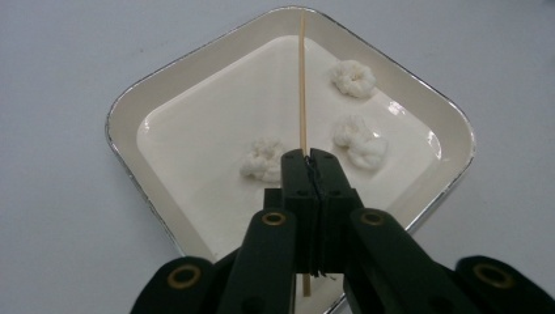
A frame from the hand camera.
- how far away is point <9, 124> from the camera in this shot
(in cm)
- 17.0 centimetres
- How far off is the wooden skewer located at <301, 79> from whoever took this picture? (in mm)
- 178 millimetres
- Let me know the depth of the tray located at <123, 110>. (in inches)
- 6.1 inches
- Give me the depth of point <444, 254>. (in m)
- 0.133 metres
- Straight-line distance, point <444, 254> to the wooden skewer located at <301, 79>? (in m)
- 0.122 metres
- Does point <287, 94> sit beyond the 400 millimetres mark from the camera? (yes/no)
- no
